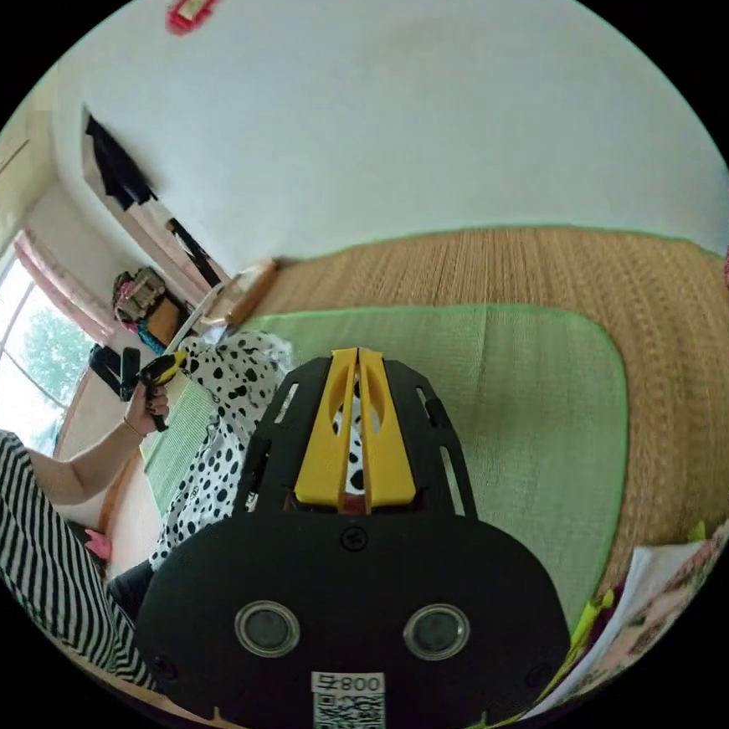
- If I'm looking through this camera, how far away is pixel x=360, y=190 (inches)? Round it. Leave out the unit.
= 21
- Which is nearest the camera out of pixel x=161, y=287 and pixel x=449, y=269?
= pixel x=449, y=269
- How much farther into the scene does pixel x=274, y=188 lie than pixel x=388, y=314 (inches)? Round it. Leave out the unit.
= 5
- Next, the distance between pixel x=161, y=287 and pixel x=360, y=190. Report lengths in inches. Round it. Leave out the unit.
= 89
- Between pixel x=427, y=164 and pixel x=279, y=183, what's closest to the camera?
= pixel x=427, y=164
